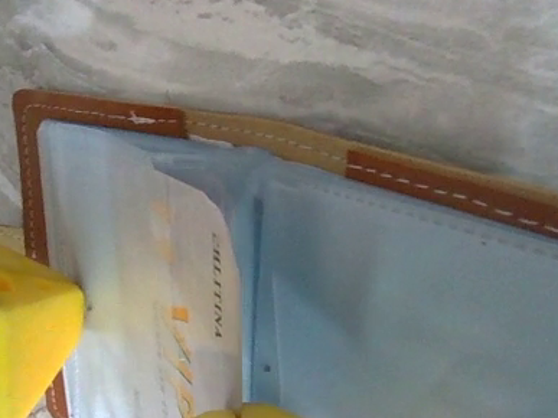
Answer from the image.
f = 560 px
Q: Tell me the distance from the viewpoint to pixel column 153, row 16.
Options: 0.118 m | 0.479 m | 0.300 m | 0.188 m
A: 0.118 m
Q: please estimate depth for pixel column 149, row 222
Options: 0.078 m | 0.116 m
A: 0.116 m
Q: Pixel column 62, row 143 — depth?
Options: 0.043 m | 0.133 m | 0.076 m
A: 0.133 m
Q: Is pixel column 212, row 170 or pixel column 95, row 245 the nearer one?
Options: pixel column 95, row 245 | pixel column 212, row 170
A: pixel column 212, row 170
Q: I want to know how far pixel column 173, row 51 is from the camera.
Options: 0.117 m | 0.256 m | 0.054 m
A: 0.117 m
